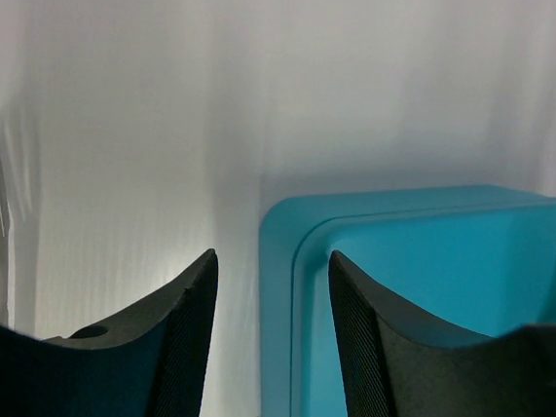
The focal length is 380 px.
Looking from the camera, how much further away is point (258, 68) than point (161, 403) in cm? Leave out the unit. 12.3
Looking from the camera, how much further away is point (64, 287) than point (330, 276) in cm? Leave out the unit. 4.2
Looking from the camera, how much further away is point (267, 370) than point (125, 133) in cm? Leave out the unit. 3.5
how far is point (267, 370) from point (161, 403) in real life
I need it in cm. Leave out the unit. 15.5
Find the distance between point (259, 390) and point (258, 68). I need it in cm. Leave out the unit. 18.9
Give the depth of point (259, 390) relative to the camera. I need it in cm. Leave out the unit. 23.5
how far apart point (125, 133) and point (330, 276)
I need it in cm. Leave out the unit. 11.8
